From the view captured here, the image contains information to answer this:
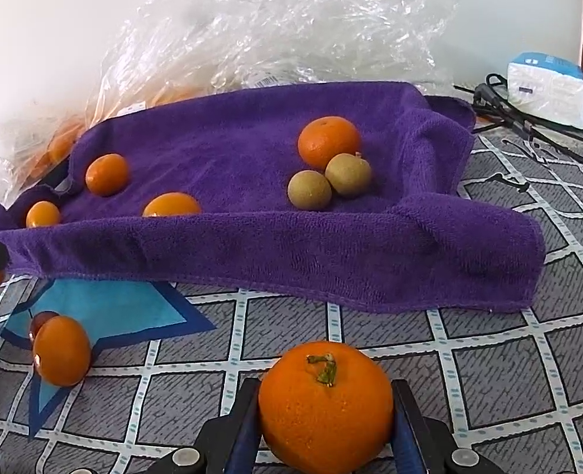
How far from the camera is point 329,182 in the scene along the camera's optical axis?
0.666 ft

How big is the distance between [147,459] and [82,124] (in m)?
0.475

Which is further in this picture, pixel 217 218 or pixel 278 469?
pixel 217 218

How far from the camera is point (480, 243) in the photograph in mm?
128

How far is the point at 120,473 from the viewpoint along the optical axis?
0.349 feet

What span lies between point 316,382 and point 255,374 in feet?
0.169

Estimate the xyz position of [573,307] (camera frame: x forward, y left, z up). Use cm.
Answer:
(12.3, -12.4, -2.6)

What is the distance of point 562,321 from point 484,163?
5.50 inches

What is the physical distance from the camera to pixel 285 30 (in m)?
0.367

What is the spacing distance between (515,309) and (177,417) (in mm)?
147

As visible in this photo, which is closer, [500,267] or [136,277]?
[500,267]

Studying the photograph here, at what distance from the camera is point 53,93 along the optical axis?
46.4 centimetres

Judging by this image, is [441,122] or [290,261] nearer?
[290,261]

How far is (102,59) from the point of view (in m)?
0.438

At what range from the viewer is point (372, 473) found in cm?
9.7

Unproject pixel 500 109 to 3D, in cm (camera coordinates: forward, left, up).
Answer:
(29.6, -19.7, 13.3)

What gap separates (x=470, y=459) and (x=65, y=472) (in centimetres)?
15.2

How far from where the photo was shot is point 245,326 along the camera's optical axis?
0.157 meters

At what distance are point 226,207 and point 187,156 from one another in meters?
0.107

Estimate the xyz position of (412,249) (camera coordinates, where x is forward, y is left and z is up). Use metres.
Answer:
(0.137, -0.047, -0.004)

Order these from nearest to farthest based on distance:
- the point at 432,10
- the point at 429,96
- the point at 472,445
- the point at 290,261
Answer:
the point at 472,445 < the point at 290,261 < the point at 429,96 < the point at 432,10

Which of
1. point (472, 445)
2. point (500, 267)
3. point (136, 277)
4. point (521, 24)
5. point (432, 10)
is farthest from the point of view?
point (521, 24)

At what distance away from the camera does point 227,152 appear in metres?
0.294
